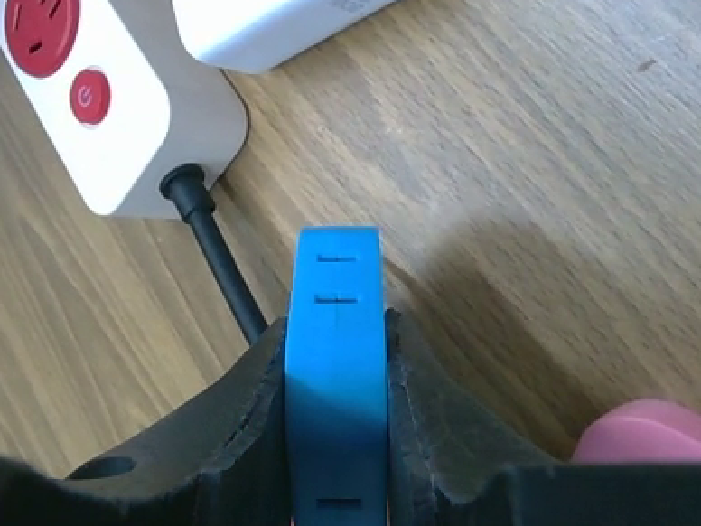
Prompt: What's the z-distance of the surface at (149,49) from the camera?
Response: 190 millimeters

Prompt: Please report the distance between the lens and the surface at (286,82).
Response: 196 millimeters

Prompt: Camera-wise, the surface at (47,143) or the surface at (378,13), which is closer?
Response: the surface at (378,13)

